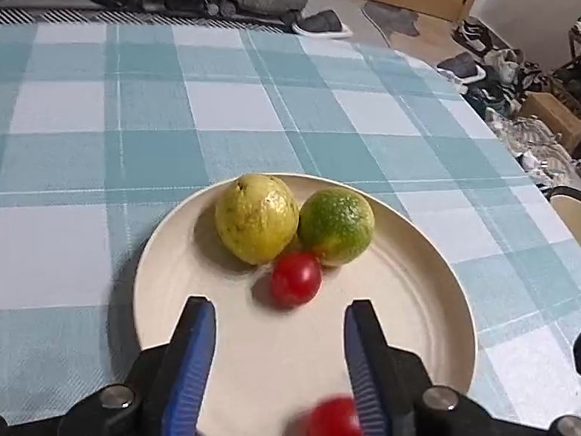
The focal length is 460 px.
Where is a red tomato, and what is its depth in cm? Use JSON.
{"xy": [294, 282], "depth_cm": 28.8}
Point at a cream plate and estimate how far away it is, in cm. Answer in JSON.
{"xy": [278, 362], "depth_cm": 27.0}
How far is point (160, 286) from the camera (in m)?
0.275
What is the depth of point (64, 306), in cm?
26.1
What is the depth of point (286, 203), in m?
0.301
